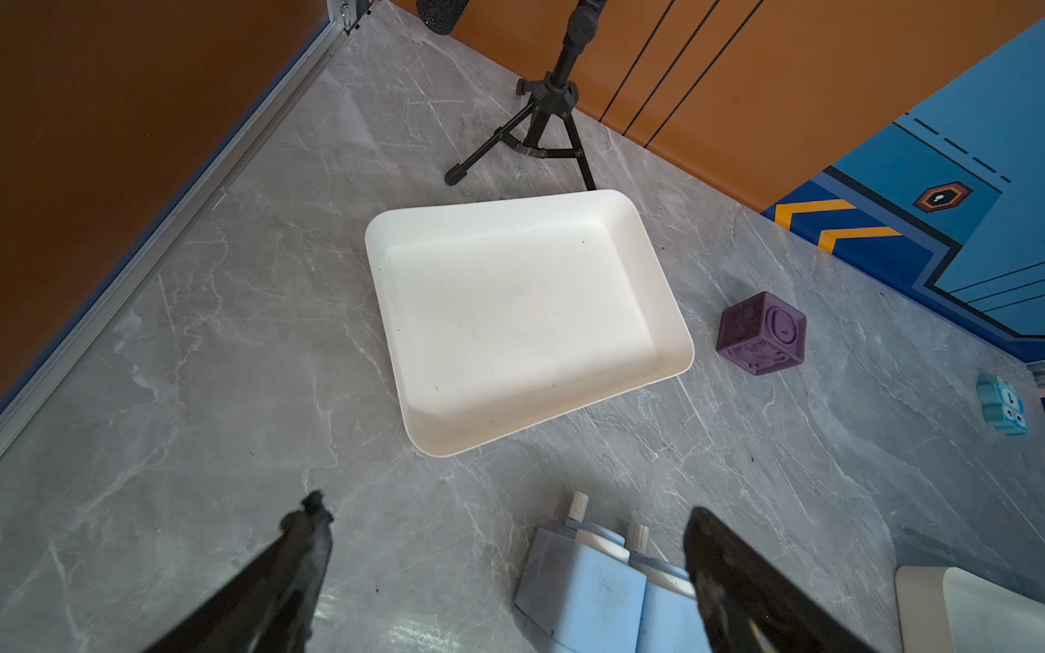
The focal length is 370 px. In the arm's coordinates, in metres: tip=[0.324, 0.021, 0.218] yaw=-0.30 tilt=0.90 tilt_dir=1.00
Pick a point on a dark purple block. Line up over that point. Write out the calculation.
Dark purple block: at (760, 333)
Where the gripper would land: (428, 498)
Error right in the picture ≈ 0.309 m
Error up in the picture ≈ 0.138 m
Picture right, in the arm's axes = (cos(yaw), sin(yaw)) = (cos(-0.30), sin(-0.30)) = (0.955, -0.296)
Picture up, in the arm's axes = (-sin(yaw), cos(yaw)) = (0.296, 0.955)
Move = error right × picture right + error up × picture up = 0.309 × (0.955, -0.296) + 0.138 × (0.296, 0.955) = (0.336, 0.040) m
New position = tip + move = (0.324, 0.021) + (0.336, 0.040) = (0.660, 0.061) m
Length of the move = √(0.336² + 0.040²) = 0.338 m
Lined up before moving (within 0.02 m)? 0.338 ≥ 0.02, so no
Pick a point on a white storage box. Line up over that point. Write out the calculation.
White storage box: at (509, 316)
Where the gripper would land: (428, 498)
Error right in the picture ≈ 0.064 m
Error up in the picture ≈ 0.146 m
Picture right, in the arm's axes = (cos(yaw), sin(yaw)) = (cos(-0.30), sin(-0.30)) = (0.955, -0.296)
Picture up, in the arm's axes = (-sin(yaw), cos(yaw)) = (0.296, 0.955)
Move = error right × picture right + error up × picture up = 0.064 × (0.955, -0.296) + 0.146 × (0.296, 0.955) = (0.104, 0.120) m
New position = tip + move = (0.324, 0.021) + (0.104, 0.120) = (0.428, 0.141) m
Length of the move = √(0.104² + 0.120²) = 0.159 m
Lined up before moving (within 0.02 m)? 0.159 ≥ 0.02, so no
